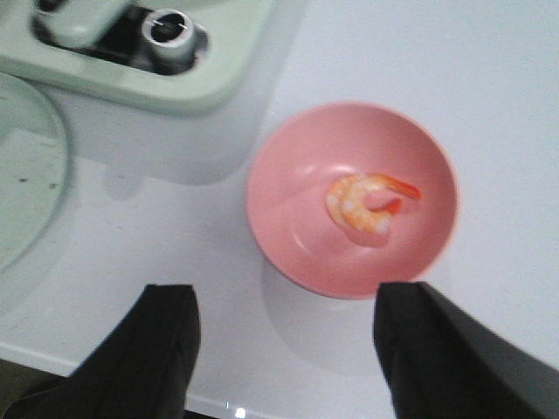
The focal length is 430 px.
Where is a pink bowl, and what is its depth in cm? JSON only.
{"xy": [336, 140], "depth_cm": 31.3}
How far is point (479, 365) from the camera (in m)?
0.07
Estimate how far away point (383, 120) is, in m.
0.30
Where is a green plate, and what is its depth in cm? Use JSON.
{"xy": [33, 143], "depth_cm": 34.1}
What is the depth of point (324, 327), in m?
0.30
